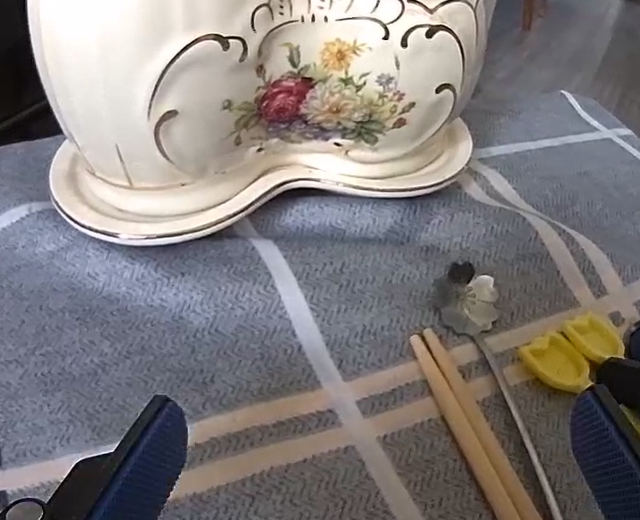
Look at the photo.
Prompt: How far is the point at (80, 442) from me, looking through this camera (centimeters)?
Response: 15.2cm

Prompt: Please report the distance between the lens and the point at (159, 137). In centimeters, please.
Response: 16.4cm

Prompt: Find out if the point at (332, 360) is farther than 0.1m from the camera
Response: yes

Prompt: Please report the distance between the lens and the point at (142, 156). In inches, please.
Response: 6.7in

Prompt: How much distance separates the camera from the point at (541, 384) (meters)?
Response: 0.178m

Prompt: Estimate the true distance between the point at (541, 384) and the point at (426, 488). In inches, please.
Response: 2.3in

